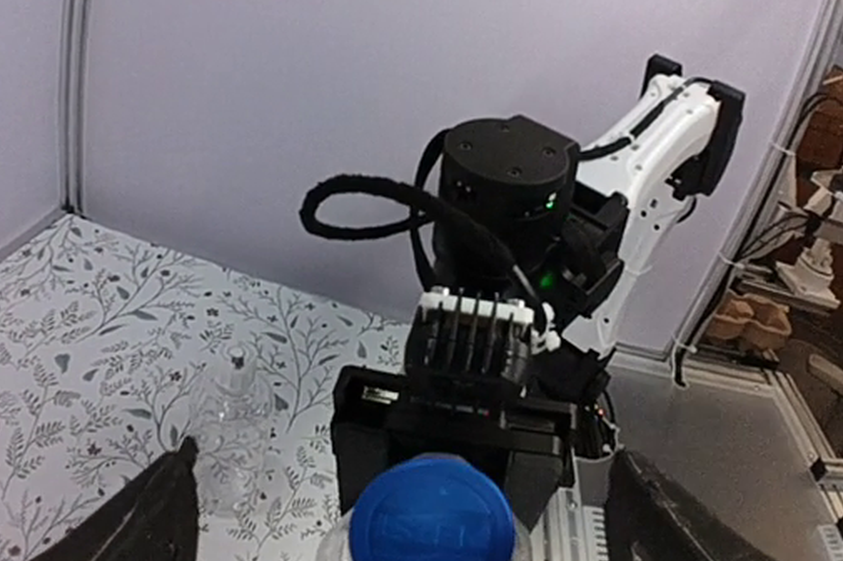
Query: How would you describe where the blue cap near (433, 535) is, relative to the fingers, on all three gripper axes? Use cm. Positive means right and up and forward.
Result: 0.5, 0.0, -1.1
